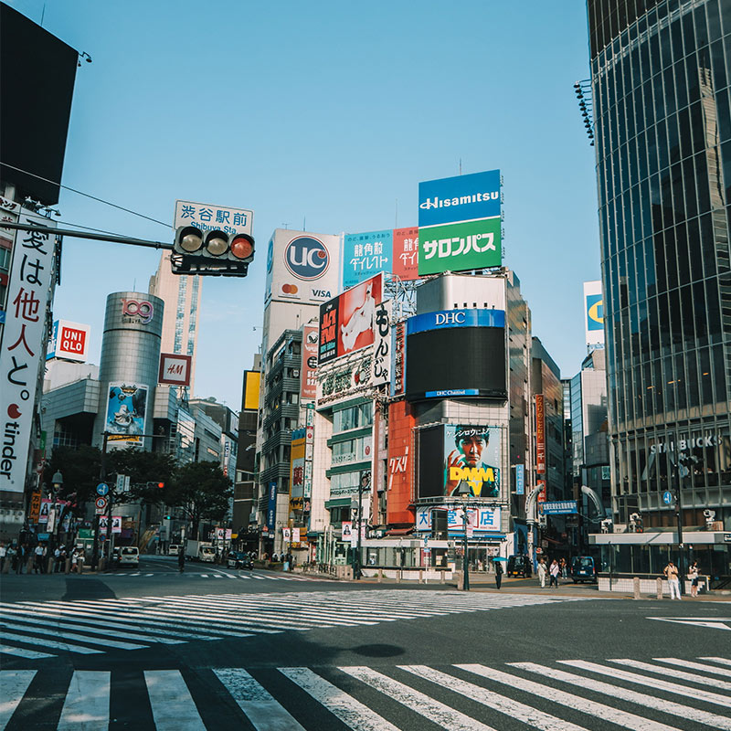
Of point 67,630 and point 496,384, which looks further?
point 496,384

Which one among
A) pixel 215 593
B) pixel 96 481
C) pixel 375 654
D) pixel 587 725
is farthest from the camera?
pixel 96 481

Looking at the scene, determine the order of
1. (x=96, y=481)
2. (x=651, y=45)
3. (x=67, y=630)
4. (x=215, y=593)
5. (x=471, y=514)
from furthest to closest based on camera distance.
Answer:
(x=96, y=481)
(x=651, y=45)
(x=471, y=514)
(x=215, y=593)
(x=67, y=630)

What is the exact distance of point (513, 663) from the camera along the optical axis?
12352 millimetres

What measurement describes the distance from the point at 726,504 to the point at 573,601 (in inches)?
1042

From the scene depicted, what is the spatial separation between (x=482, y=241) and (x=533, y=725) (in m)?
70.2

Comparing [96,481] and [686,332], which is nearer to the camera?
[686,332]

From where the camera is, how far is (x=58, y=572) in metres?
48.0

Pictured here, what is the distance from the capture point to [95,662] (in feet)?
38.1

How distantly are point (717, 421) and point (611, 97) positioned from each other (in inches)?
1217

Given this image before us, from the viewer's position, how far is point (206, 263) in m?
9.48

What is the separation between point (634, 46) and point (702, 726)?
220ft

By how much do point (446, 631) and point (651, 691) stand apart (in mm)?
7238

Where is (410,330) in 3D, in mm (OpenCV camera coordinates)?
(4554, -3542, 75062)

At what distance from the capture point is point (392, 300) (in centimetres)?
7875

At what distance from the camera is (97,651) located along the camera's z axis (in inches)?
496

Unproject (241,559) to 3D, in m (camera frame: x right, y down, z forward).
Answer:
(-11.32, 17.76, 68.19)

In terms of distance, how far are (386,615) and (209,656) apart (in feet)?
31.0

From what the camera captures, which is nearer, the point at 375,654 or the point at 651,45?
the point at 375,654

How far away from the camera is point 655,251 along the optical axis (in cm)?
5969

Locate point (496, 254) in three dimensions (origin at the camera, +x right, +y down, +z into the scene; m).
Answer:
(13.16, -11.14, 74.81)

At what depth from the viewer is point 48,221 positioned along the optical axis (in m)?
61.1

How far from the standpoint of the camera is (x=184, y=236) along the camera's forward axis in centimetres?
948
